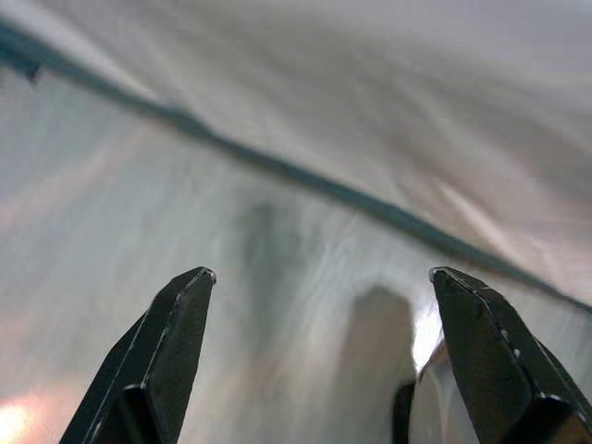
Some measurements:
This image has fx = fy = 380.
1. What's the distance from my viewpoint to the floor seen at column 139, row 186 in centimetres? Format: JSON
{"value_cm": 59.1}
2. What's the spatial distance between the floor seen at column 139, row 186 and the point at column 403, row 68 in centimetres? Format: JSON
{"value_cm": 52.1}
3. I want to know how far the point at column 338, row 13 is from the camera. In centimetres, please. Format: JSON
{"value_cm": 15.6}
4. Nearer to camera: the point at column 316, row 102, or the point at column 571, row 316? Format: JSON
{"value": "point at column 316, row 102"}
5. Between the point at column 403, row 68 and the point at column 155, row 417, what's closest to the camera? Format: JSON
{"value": "point at column 155, row 417"}
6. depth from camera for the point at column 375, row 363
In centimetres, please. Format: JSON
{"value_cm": 50.8}
